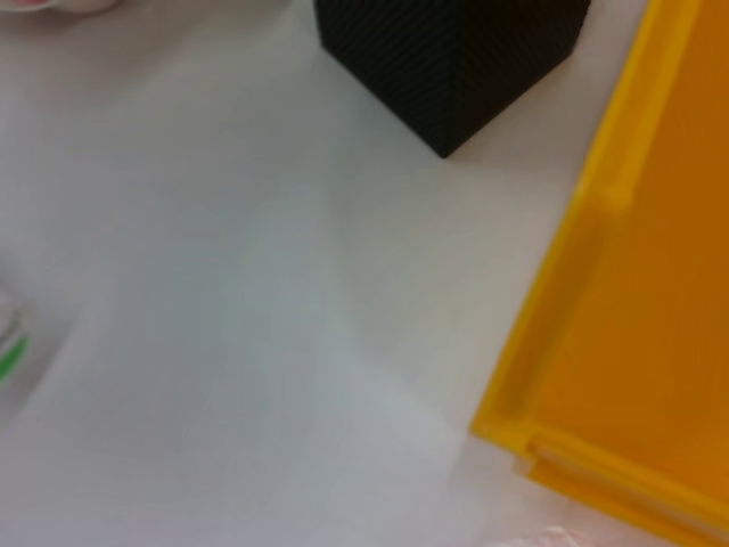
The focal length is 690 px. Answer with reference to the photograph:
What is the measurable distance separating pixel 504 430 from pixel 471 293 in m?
0.082

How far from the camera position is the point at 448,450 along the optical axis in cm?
22.1

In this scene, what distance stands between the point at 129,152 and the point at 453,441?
16.0 cm

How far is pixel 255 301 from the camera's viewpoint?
0.241 metres

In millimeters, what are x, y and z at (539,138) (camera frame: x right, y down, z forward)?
(62, -51, 257)

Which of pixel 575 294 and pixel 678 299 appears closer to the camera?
pixel 575 294

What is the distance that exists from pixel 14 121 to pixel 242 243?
10.5 centimetres

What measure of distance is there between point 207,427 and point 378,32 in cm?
14.2

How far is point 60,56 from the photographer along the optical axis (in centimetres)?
27.8

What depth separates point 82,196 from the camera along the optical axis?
0.257 meters

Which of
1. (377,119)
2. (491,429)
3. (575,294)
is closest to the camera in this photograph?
(575,294)

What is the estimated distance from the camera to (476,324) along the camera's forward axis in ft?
0.769

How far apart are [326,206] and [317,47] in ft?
0.228

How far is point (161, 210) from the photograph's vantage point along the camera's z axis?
0.254 m

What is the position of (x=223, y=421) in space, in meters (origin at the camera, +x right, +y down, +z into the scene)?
(-0.049, 0.048, 0.227)

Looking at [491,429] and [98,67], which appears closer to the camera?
[491,429]

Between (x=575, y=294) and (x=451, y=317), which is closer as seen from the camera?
(x=575, y=294)

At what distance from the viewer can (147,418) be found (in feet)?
0.750

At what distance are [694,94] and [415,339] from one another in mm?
141

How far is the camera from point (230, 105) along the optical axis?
26.8cm

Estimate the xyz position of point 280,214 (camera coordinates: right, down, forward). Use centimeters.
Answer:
(-3.3, -2.2, 25.2)

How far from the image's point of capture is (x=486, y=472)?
0.219 meters

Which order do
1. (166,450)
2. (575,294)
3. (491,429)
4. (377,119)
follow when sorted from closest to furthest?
(575,294), (491,429), (166,450), (377,119)
